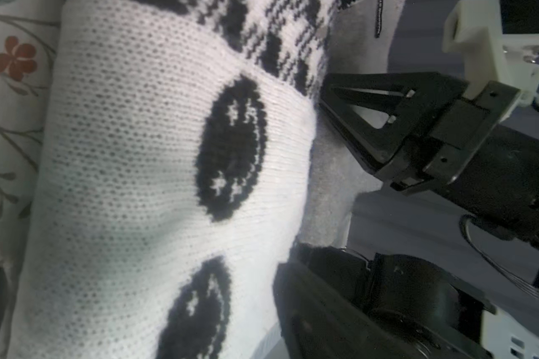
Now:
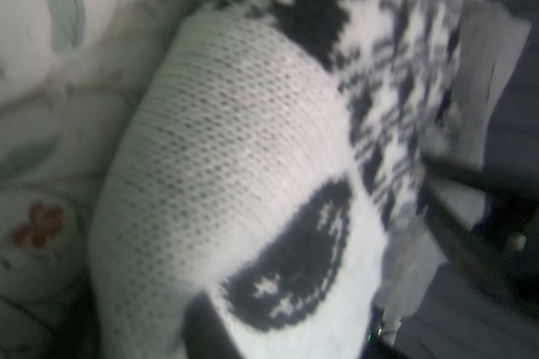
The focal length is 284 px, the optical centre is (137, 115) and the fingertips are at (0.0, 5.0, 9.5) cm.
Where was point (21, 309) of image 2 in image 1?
[6, 138]
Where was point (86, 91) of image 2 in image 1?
out of view
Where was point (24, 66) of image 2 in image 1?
out of view
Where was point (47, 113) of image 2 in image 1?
out of view
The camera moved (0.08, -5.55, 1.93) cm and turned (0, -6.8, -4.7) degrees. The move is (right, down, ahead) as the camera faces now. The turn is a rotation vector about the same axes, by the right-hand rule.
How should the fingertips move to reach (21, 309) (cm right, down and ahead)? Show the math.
Same point in image 1: (6, 138)
Lens distortion: small
Without the rotation = (6, 138) rotated by (0, 6.8, 4.7) degrees = (44, 128)
Shift in y = 128 - 309 = -181 px
Pixels from centre = 128 - 115 = 13 px
Depth = (focal length · move down - pixels from centre · move ahead) / shift = (284 · (-5.55) - 13 · 1.93) / (-181) = (-1576.2 - 25.09) / (-181) = -1601.29 / (-181) = 8.8 cm
Right of the camera ≈ -3.6 cm
Down from the camera ≈ 5.6 cm
From the fingertips = (right, down, depth) - fingertips = (-3.6, 5.6, 8.8) - (0.0, 5.0, 9.5) = (-3.6, 0.6, -0.7) cm
Is that point where the fingertips would close? maybe
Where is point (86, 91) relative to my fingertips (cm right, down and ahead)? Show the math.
Same point in image 1: out of view, so can't triangulate
Depth by eye ≈ 9.1 cm
Right of the camera = (x - centre x) · depth / focal length = (86 - 137) · 9.1 / 284 = -1.6 cm
Down from the camera = (y - centre y) · depth / focal length = (91 - 115) · 9.1 / 284 = -0.8 cm
From the fingertips = (right, down, depth) - fingertips = (-1.6, -0.8, 9.1) - (0.0, 5.0, 9.5) = (-1.6, -5.8, -0.4) cm
Is that point where the fingertips would close? no
